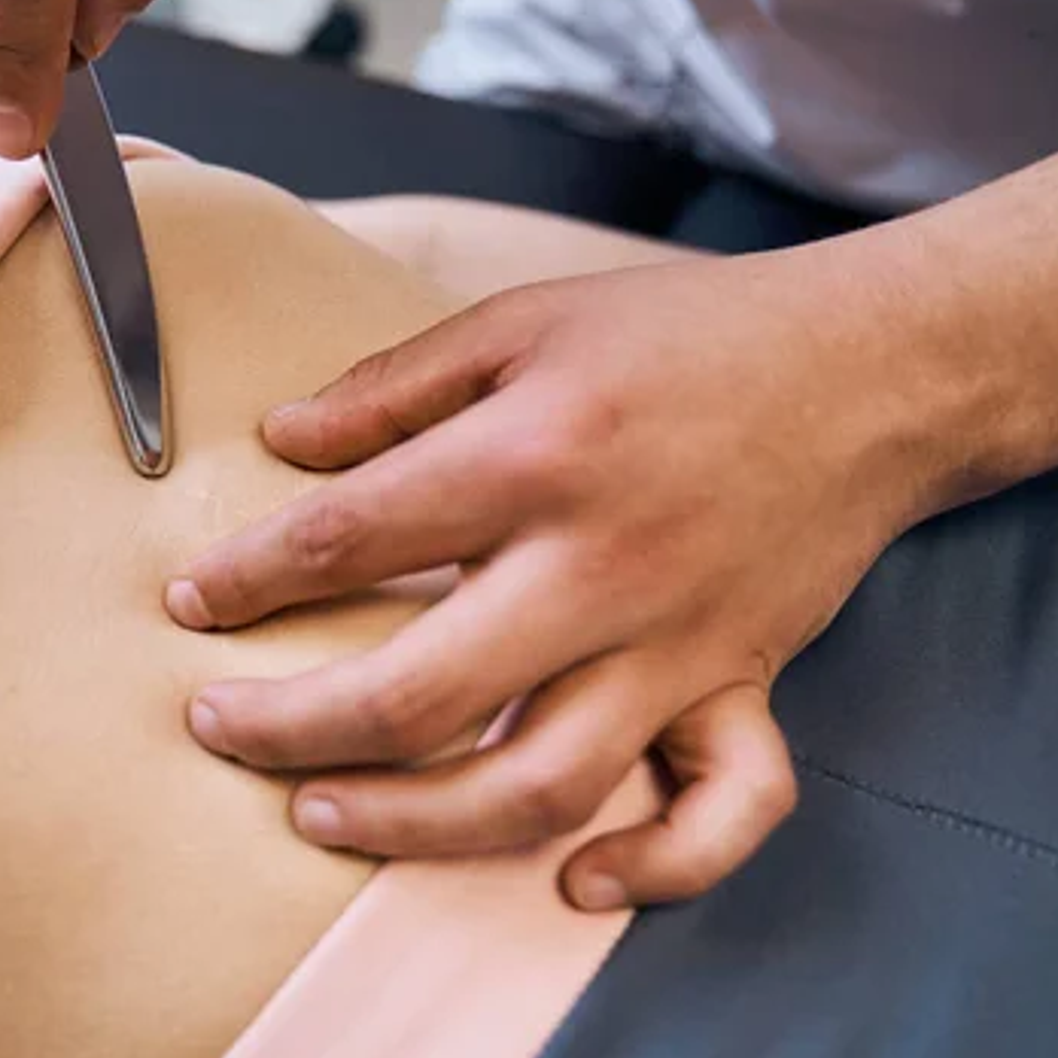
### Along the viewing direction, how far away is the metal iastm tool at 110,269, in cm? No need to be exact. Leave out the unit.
52

